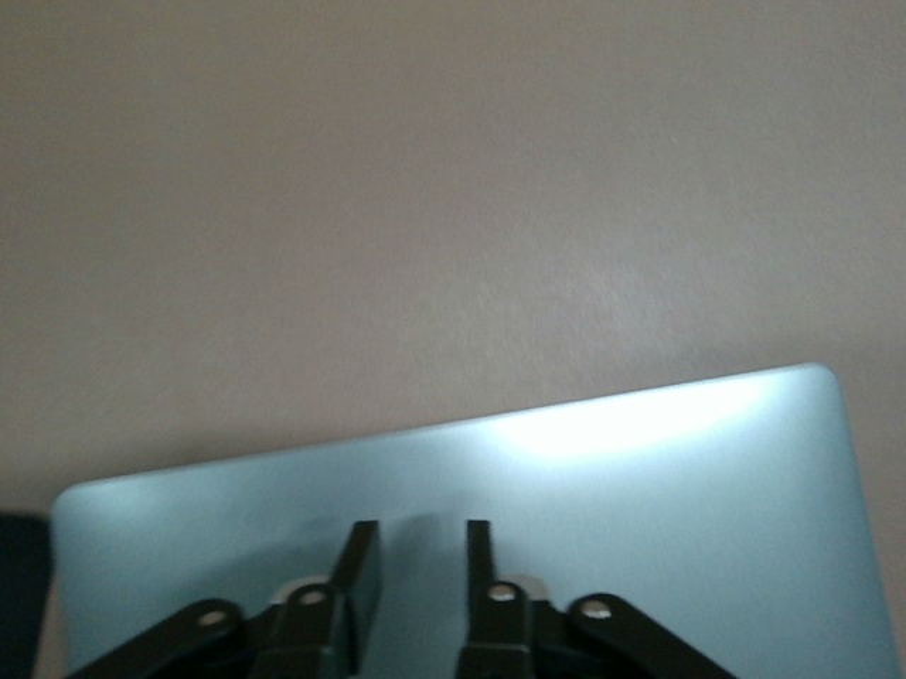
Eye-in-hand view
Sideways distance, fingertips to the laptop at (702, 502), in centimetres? Right by 10.7 cm
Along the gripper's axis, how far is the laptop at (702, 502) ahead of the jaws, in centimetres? 5.1 cm
